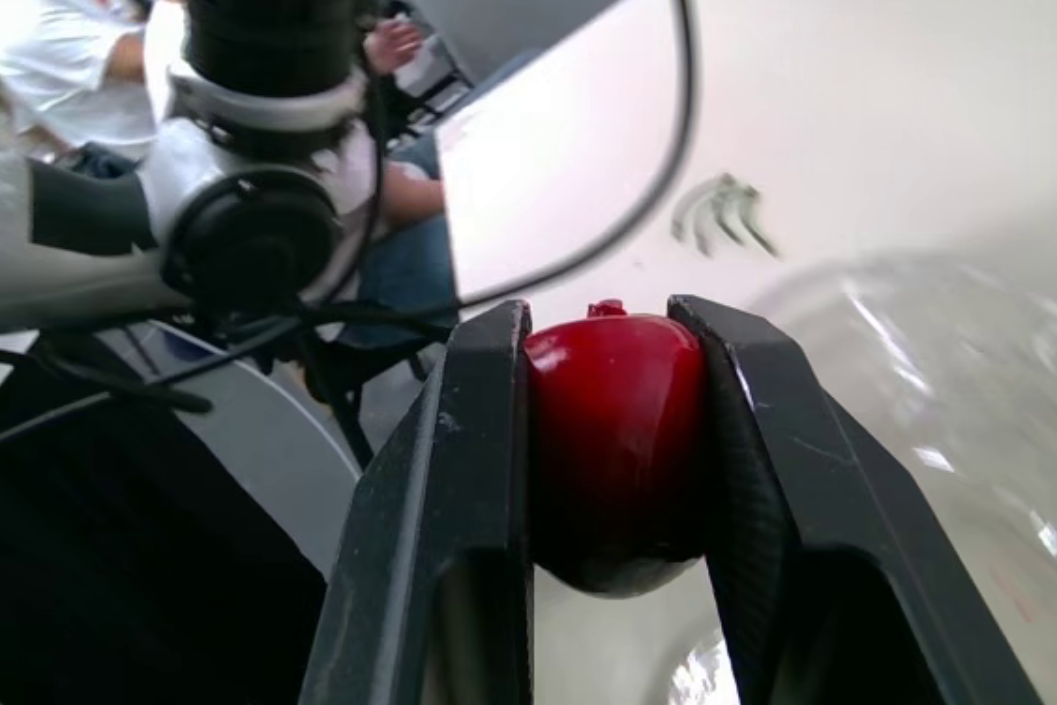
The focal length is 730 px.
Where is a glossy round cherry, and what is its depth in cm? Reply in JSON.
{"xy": [615, 450], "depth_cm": 7.4}
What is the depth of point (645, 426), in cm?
7.4
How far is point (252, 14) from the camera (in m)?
0.23
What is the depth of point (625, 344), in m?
0.08
